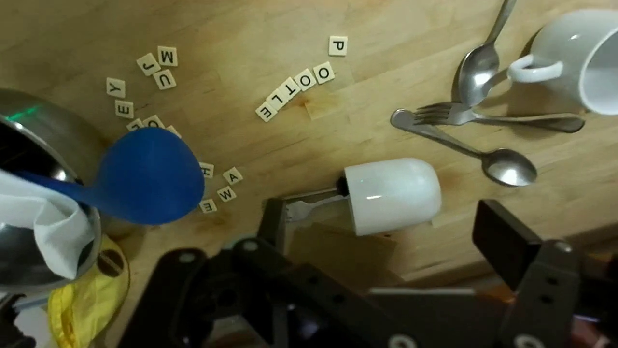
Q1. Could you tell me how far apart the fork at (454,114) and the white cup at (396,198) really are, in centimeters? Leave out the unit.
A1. 12.1

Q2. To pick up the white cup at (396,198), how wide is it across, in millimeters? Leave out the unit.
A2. 98

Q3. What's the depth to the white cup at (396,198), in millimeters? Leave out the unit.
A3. 381

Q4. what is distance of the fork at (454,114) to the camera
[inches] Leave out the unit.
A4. 15.9

